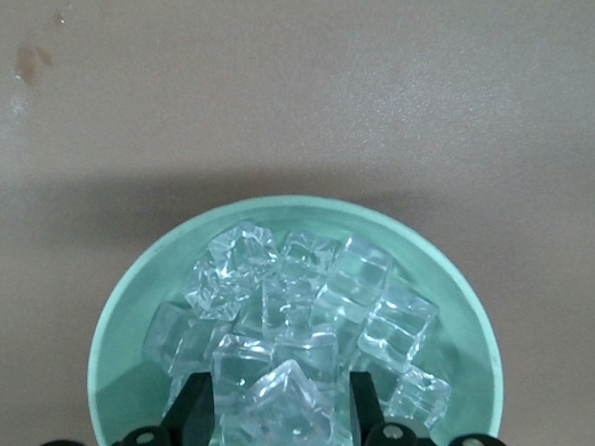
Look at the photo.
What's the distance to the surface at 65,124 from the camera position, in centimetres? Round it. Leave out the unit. 19
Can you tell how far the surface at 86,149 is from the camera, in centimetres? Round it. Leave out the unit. 19
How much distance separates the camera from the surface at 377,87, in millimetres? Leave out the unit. 178
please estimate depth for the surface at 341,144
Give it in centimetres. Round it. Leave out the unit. 18
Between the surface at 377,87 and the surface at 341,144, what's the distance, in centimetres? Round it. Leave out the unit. 3
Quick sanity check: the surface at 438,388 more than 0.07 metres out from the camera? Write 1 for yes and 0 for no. 1
